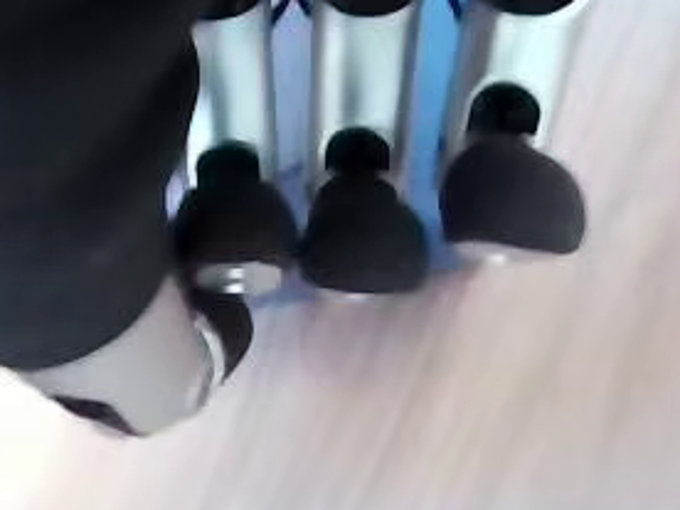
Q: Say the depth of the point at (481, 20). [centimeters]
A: 12.5cm
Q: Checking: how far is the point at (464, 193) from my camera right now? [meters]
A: 0.127m
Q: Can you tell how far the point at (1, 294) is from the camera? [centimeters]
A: 7.1cm
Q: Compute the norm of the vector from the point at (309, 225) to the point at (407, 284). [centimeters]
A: 1.9cm
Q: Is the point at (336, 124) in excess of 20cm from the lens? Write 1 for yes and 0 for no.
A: 0
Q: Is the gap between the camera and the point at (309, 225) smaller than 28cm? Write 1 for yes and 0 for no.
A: 1
